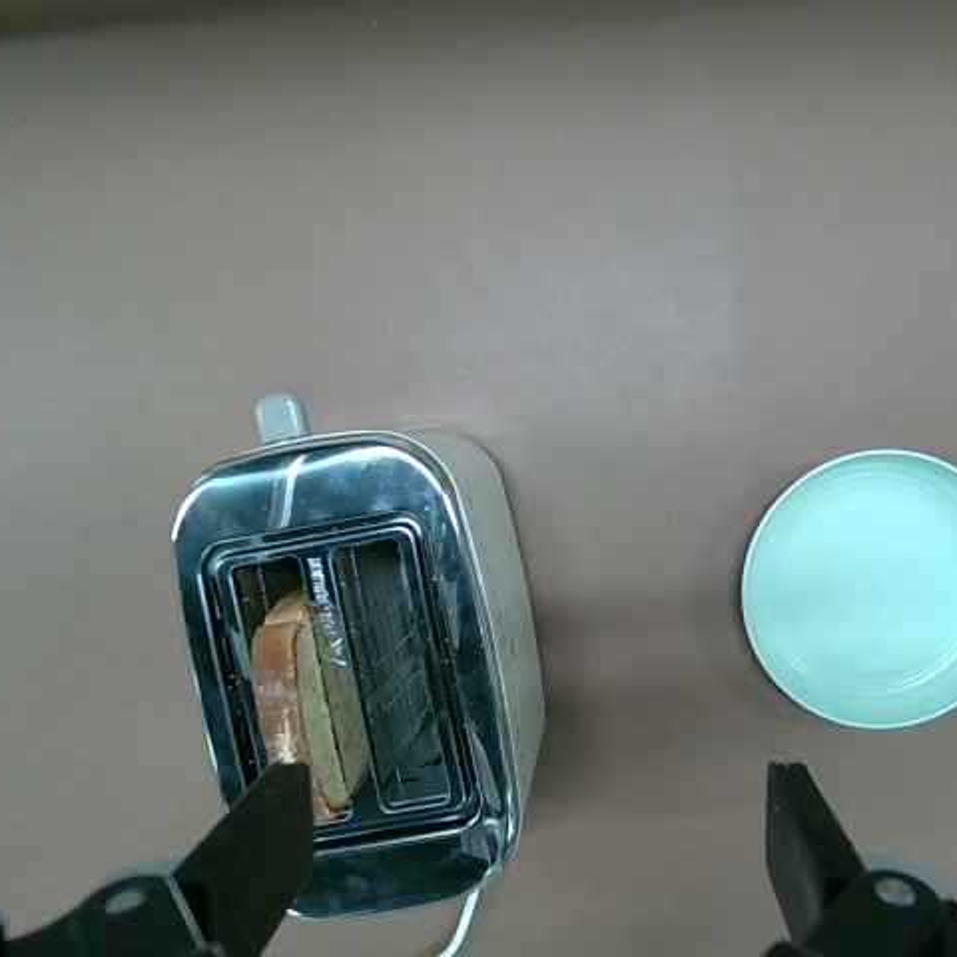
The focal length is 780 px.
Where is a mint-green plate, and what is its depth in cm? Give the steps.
Position in the image: (882, 587)
Opposite edges: (882, 451), (882, 728)
Apparent size = 728 − 451 = 277 px
Actual size ≈ 19.8 cm
Depth = focal length × actual size ÷ apparent size = 780 × 19.8 ÷ 277 = 55.8 cm
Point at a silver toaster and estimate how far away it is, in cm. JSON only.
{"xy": [355, 668], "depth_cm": 40.1}
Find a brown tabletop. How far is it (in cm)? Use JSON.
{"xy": [605, 238], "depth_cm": 54.9}
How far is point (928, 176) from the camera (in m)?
0.541
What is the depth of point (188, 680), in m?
0.579
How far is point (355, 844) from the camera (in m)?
0.396
